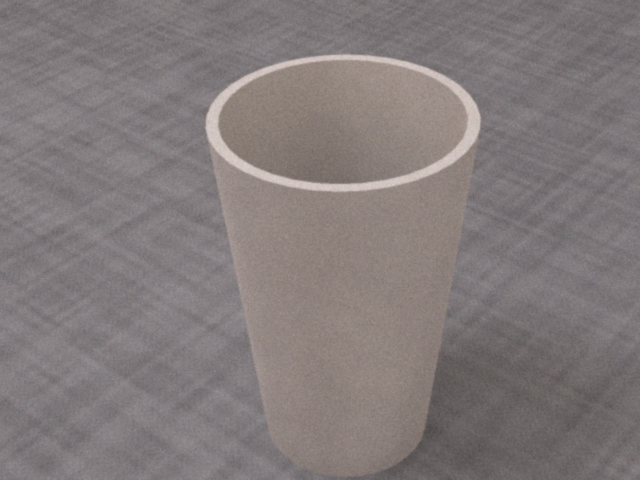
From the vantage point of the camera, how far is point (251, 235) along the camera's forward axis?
27.1cm

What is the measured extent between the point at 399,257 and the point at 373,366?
0.036 meters

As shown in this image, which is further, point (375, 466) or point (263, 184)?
point (375, 466)

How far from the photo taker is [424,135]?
11.88 inches

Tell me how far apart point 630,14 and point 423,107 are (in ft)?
0.983

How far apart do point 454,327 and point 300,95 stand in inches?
4.15

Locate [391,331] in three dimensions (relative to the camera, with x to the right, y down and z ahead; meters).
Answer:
(0.018, 0.023, 0.283)

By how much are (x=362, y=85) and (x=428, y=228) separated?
5.7cm

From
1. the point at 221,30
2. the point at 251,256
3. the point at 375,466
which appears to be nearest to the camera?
the point at 251,256

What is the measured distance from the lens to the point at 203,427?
0.335 meters

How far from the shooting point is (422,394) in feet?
1.020

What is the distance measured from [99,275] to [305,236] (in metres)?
0.155

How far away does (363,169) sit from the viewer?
1.041 feet

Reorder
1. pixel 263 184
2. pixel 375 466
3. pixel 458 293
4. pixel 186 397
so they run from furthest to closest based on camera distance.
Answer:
1. pixel 458 293
2. pixel 186 397
3. pixel 375 466
4. pixel 263 184

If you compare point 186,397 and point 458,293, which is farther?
point 458,293

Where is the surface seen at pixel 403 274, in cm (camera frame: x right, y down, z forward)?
(2.0, 0.8, 27.1)

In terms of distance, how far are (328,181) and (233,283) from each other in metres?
0.084

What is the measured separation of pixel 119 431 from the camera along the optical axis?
0.334 metres

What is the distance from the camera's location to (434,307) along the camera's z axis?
0.289 meters

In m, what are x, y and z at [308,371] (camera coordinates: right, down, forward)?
(-0.003, 0.034, 0.291)

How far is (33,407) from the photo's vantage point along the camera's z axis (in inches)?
13.51

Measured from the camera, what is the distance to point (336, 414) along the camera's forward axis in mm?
300
